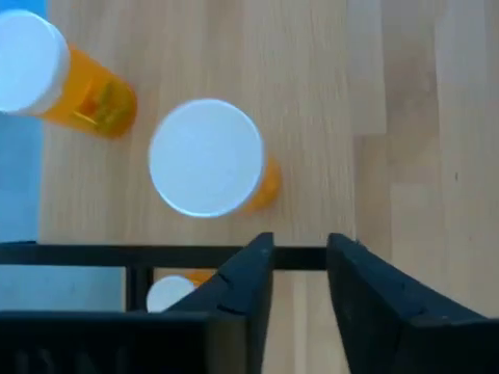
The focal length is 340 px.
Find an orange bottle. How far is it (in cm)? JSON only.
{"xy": [35, 78], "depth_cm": 15.0}
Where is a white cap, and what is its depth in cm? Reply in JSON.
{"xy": [17, 63], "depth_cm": 15.2}
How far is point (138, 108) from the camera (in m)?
0.214
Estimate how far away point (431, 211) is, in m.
0.311
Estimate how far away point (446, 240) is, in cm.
30.7
